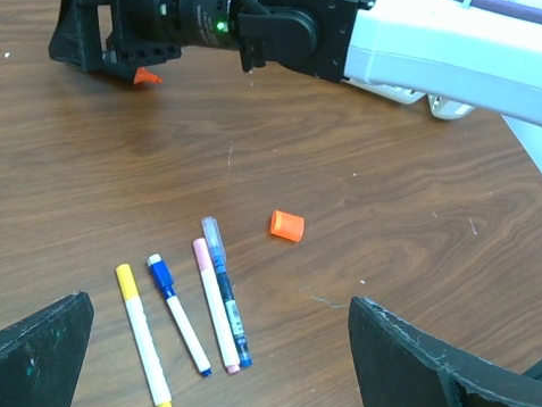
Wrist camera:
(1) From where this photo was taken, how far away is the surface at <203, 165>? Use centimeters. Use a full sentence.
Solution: Seen from the camera, the surface at <203, 165> lies at a depth of 46.0 cm.
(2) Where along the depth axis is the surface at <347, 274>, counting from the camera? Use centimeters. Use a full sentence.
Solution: The range from the camera to the surface at <347, 274> is 46.9 cm.
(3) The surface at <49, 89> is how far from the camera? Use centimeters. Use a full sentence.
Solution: In this image, the depth of the surface at <49, 89> is roughly 42.8 cm.
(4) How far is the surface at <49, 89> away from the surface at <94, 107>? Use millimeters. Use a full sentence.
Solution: The segment joining the surface at <49, 89> and the surface at <94, 107> has a length of 46 mm.
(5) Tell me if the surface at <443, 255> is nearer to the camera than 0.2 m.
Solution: No
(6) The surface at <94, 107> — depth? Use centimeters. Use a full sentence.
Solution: The surface at <94, 107> lies at roughly 44.0 cm from the camera.
